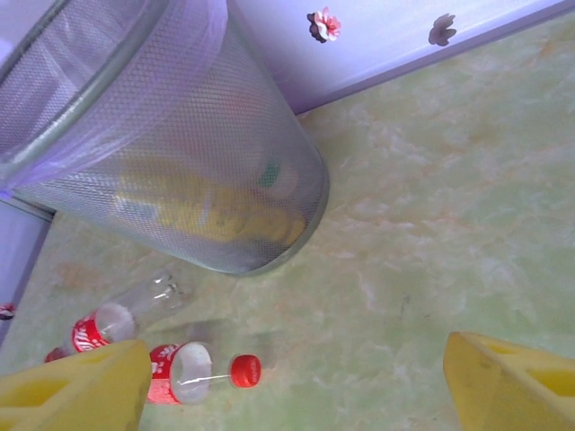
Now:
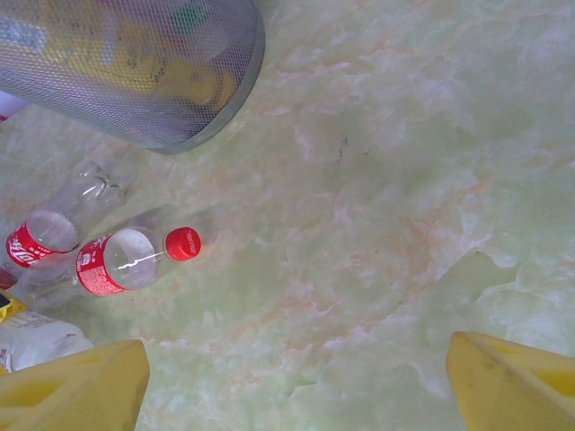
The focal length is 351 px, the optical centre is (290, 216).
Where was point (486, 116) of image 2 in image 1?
[545, 306]
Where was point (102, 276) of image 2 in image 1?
[165, 388]
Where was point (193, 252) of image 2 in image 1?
[254, 381]
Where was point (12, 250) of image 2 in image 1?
[77, 338]
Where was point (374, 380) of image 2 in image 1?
out of view
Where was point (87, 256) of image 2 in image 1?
[154, 365]
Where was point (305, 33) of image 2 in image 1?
[372, 186]
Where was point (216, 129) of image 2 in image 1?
[284, 259]
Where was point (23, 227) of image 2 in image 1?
[92, 319]
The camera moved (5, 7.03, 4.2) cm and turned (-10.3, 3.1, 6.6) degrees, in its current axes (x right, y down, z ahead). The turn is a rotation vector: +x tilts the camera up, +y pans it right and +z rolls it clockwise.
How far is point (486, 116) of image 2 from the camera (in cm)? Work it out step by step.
Same point in image 1: (545, 306)
Lens distortion: small
Without the rotation = (545, 306) rotated by (10.3, -3.1, -6.6) degrees = (517, 212)
Shift in y = 212 - 116 = 96 px
Pixels from centre = 212 - 216 = -4 px
Depth = (focal length * move down - pixels from centre * move ahead) / shift = (351 * 7.03 - (-4) * 4.2) / 96 = (2467.53 - (-16.8)) / 96 = 2484.33 / 96 = 25.9 cm
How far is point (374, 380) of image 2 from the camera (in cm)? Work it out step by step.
Same point in image 1: out of view, so can't triangulate
Depth ≈ 24.5 cm
